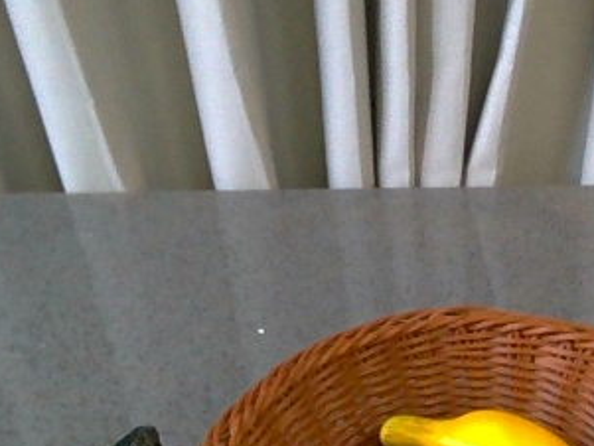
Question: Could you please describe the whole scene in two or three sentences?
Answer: A woven brown basket holding a yellow, banana-like item sits on a grey speckled surface, partly cut off at the lower right. Behind the surface hang pale curtains with deep folds. A small part of a dark object is just visible at the bottom edge, towards the left.

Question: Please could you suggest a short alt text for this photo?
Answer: Wicker basket with yellow item near curtains

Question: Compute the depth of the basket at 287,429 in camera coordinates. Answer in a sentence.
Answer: The camera sees the basket at 287,429 at a depth of 0.364 metres.

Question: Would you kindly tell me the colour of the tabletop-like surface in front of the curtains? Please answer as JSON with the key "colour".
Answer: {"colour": "grey"}

